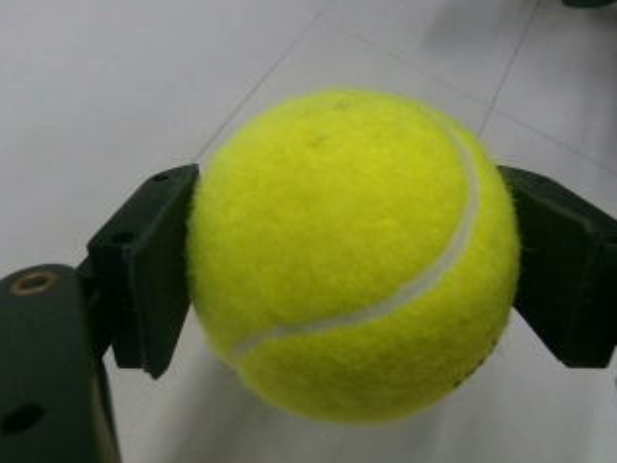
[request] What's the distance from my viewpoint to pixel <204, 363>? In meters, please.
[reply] 0.131 m
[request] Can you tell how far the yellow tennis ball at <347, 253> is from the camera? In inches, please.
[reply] 2.2 in
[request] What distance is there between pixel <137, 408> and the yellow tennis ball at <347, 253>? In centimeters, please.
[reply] 10.0 cm
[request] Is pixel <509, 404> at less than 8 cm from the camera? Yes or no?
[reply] no
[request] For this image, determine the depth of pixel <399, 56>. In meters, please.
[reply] 0.203 m
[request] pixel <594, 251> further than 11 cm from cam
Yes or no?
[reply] no
